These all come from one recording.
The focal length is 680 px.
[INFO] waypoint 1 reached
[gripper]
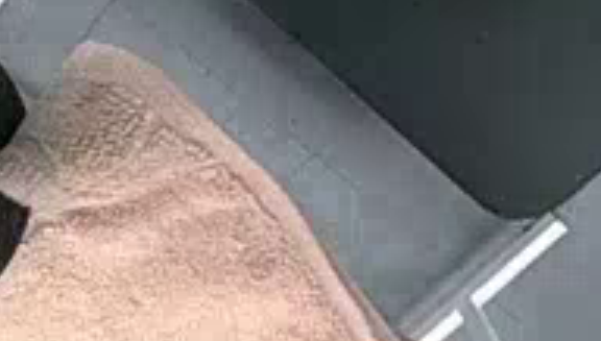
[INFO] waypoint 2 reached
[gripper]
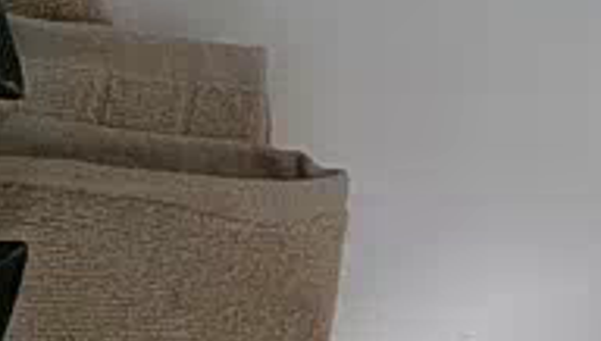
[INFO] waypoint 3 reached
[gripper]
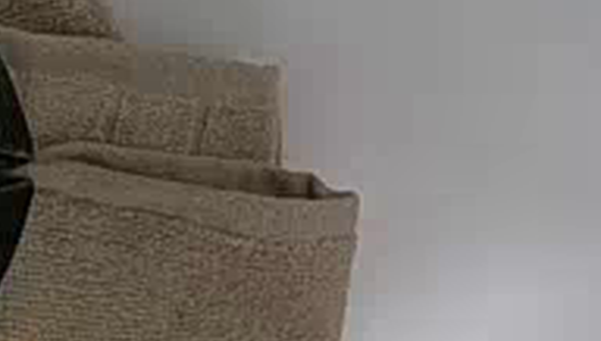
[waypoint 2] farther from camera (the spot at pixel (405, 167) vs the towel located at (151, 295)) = spot at pixel (405, 167)
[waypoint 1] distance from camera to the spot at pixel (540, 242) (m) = 1.2
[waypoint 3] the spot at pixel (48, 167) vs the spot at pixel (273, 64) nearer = spot at pixel (48, 167)
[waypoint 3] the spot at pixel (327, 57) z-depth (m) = 0.3
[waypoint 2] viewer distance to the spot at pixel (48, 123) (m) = 0.2
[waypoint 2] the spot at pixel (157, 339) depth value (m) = 0.2
